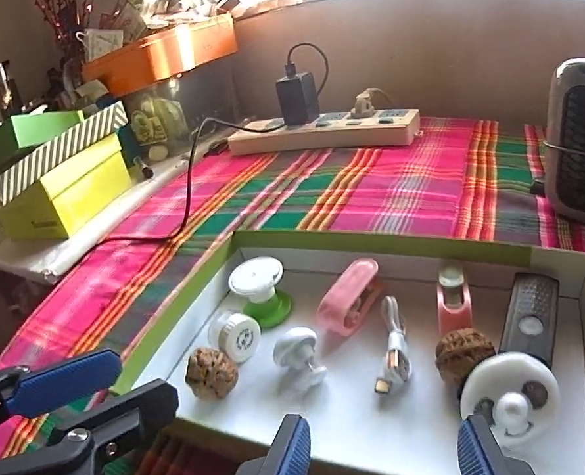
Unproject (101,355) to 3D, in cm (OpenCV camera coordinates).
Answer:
(-8.7, 4.7, 16.1)

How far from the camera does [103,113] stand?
0.525 metres

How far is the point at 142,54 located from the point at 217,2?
5.97 inches

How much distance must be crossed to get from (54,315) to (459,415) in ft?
1.210

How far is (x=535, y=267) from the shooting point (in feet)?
0.658

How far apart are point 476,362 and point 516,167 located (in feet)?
0.920

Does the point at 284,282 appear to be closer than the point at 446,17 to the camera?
Yes

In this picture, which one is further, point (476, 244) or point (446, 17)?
point (446, 17)

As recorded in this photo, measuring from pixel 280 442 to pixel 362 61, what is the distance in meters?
0.629

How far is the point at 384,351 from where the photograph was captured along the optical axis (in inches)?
8.16

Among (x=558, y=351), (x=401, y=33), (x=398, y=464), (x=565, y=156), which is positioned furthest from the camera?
(x=401, y=33)

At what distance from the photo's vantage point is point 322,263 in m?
0.272

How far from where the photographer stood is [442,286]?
0.208 meters

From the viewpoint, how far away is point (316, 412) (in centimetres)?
18.6

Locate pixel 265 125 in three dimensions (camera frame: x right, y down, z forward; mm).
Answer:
(-42, -161, 569)

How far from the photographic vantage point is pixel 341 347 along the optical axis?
0.218 metres

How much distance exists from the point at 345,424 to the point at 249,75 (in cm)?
68.7

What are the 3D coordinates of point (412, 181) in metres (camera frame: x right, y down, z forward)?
(0.110, -0.055, 0.368)

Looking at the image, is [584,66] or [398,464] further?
[584,66]

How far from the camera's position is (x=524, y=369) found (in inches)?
5.64

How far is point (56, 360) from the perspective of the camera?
289 mm

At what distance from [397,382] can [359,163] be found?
0.966 feet

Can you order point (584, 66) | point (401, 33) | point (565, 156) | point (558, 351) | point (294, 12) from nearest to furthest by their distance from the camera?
point (558, 351)
point (584, 66)
point (565, 156)
point (401, 33)
point (294, 12)
